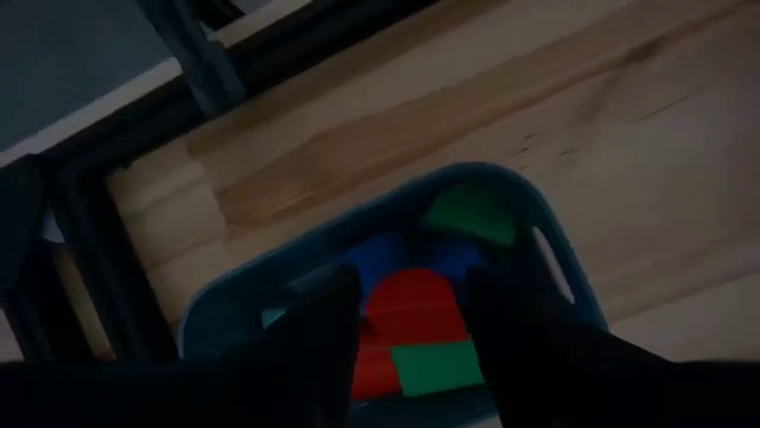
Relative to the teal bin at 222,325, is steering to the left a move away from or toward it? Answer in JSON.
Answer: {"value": "toward"}
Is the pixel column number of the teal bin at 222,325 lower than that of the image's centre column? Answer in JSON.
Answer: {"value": "yes"}
